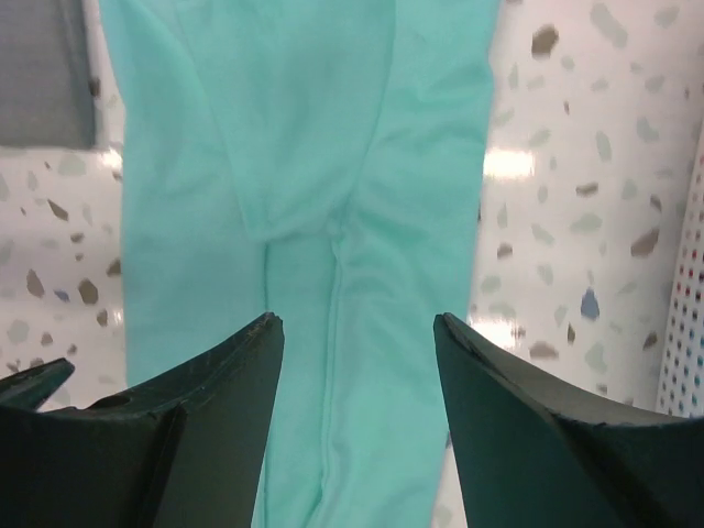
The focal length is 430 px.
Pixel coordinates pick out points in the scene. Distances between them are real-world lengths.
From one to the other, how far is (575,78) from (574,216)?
8.6cm

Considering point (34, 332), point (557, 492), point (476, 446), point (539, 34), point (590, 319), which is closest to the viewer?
point (557, 492)

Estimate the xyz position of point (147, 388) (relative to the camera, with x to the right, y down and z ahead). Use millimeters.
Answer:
(-41, 23, 82)

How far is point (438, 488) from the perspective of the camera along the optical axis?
0.324 meters

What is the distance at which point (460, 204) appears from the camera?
0.278 meters

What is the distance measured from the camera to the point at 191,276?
11.63 inches

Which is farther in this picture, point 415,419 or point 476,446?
point 415,419

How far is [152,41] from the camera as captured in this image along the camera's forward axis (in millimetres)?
269

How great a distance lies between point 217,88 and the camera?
269 mm

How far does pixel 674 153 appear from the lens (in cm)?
27.2

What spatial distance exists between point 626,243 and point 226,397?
0.285 meters

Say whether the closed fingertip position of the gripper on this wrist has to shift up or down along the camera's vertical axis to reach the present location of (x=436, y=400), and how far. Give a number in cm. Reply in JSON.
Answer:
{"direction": "down", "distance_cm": 7.2}

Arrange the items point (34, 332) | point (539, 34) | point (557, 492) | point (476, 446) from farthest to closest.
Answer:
point (34, 332) > point (539, 34) > point (476, 446) > point (557, 492)

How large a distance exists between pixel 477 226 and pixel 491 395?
0.701 feet

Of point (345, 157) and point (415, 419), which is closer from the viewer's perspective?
point (345, 157)

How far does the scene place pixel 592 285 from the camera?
290 mm

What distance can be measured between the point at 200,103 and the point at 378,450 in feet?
0.867

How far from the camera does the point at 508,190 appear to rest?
28.2cm

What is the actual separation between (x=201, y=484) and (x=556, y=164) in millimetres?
275

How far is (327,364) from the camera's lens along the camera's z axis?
11.82 inches

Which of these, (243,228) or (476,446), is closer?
(476,446)

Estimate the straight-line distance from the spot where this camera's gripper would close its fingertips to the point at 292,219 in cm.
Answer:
15.3

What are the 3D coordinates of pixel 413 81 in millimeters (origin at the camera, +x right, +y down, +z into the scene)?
(32, -117, 266)

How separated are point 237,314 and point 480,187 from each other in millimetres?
183

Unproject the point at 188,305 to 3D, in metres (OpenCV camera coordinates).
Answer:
(-0.119, 0.024, 0.299)

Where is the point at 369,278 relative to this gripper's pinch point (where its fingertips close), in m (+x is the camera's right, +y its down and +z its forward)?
(0.007, -0.013, 0.140)

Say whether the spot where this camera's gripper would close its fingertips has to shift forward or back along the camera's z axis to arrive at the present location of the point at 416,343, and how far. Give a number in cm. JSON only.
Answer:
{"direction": "forward", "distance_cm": 14.5}
